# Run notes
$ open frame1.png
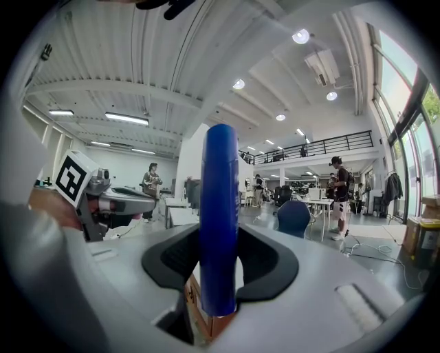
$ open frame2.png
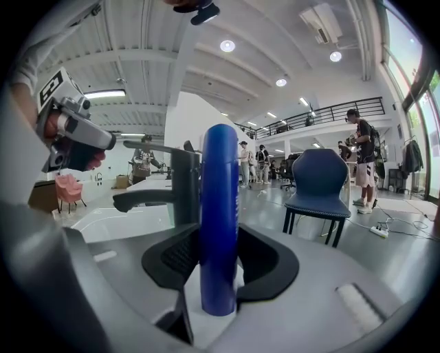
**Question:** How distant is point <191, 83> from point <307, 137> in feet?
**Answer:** 22.5 ft

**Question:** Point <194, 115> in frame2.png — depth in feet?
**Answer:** 10.8 ft

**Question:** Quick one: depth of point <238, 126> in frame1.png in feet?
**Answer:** 24.9 ft

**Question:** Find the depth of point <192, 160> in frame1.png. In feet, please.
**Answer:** 11.2 ft

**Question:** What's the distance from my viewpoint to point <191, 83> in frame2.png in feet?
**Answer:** 15.3 ft

